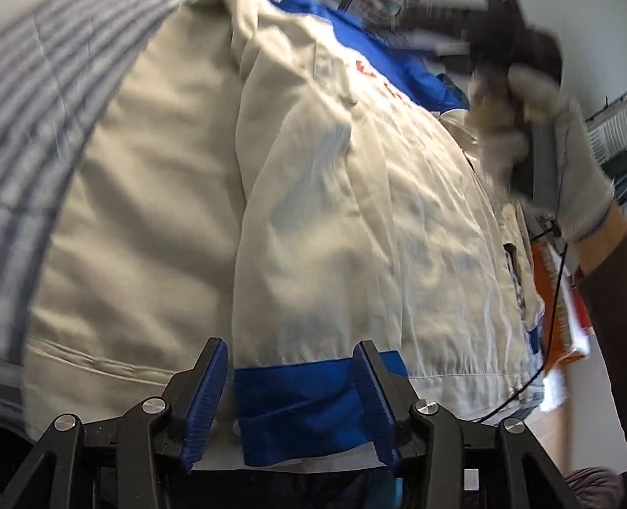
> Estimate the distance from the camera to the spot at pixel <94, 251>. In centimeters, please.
12.4 cm
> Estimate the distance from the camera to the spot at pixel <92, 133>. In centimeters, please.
14.5 cm
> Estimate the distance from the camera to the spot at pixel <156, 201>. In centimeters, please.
15.6 cm
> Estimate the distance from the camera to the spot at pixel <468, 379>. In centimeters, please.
27.6 cm
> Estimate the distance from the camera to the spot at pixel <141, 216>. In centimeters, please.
14.7 cm
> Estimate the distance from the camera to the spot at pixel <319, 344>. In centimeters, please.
14.2 cm
